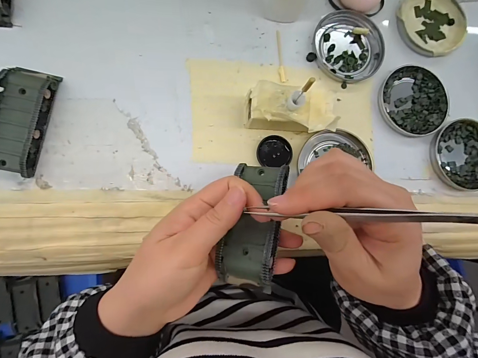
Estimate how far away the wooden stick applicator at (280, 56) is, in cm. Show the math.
Edges: (276, 30), (283, 83)
Real size: about 5.6 cm
Size in pixels = sqrt((283 - 276)^2 + (83 - 30)^2) = 53 px
Focal length: about 260 px
Distance from the camera = focal length * real size / size in pixels = 260 * 5.6 / 53 = 27.5 cm
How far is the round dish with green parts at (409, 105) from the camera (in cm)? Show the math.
Edges: (413, 65), (413, 137)
Real size: about 8.0 cm
Size in pixels = 137 - 65 = 72 px
Distance from the camera = focal length * real size / size in pixels = 260 * 8.0 / 72 = 28.9 cm
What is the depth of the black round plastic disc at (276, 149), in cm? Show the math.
Edges: (256, 151), (292, 151)
Real size: about 3.7 cm
Size in pixels = 292 - 256 = 36 px
Distance from the camera = focal length * real size / size in pixels = 260 * 3.7 / 36 = 26.7 cm
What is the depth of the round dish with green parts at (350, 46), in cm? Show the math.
Edges: (347, 9), (347, 82)
Real size: about 8.1 cm
Size in pixels = 82 - 9 = 73 px
Distance from the camera = focal length * real size / size in pixels = 260 * 8.1 / 73 = 28.8 cm
